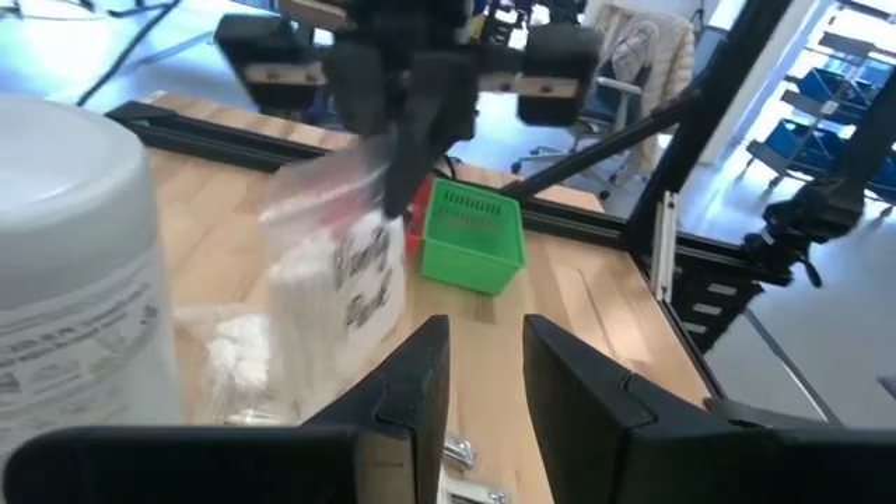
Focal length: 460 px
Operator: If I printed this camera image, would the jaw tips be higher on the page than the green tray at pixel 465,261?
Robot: No.
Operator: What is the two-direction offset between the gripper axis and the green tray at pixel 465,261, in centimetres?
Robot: Shift 0.4 centimetres to the right and 11.2 centimetres down.
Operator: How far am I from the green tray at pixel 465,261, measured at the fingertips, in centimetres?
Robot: That's about 36.9 centimetres.
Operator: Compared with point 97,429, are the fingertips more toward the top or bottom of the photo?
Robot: The fingertips are closer to the top edge than point 97,429.
